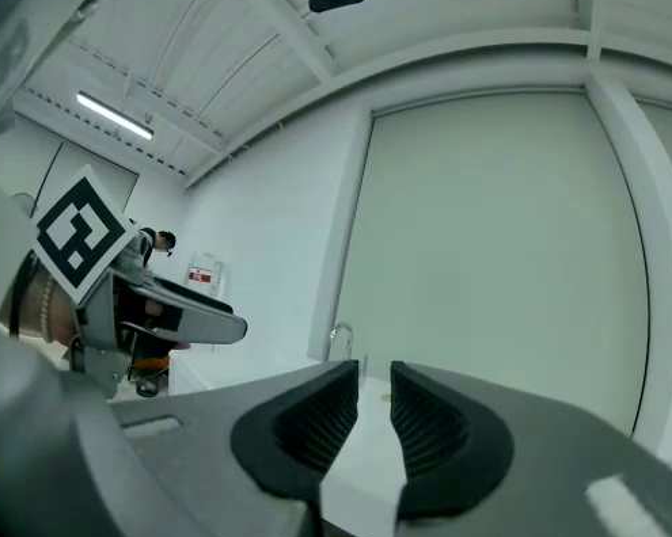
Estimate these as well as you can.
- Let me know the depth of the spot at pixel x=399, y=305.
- About 88.3 cm
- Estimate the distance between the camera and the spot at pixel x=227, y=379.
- About 66.9 cm
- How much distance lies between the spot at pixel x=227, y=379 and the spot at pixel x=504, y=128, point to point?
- About 172.3 cm
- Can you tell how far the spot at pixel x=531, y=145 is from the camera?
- About 64.2 cm
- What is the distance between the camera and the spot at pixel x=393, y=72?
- About 112.2 cm
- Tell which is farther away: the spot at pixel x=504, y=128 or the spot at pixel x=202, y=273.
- The spot at pixel x=202, y=273
